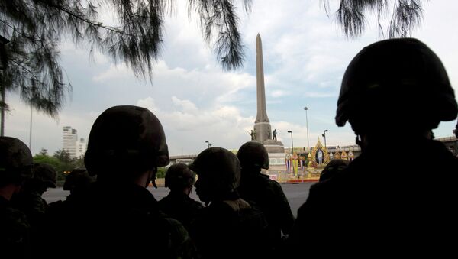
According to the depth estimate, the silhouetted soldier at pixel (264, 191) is 4.26m from the camera.
